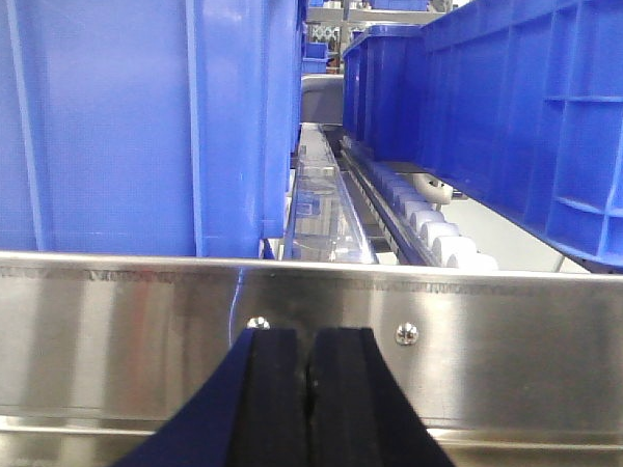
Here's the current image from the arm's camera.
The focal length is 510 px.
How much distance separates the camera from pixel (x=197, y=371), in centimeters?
21.9 centimeters or so.

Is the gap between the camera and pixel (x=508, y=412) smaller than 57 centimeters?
yes

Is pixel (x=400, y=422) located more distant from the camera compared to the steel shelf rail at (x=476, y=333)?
no

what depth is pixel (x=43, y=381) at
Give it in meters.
Estimated at 0.224 meters.

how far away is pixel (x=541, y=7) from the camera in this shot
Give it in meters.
0.295 meters from the camera.

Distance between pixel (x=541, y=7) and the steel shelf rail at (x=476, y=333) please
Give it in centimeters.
roughly 19.7 centimeters

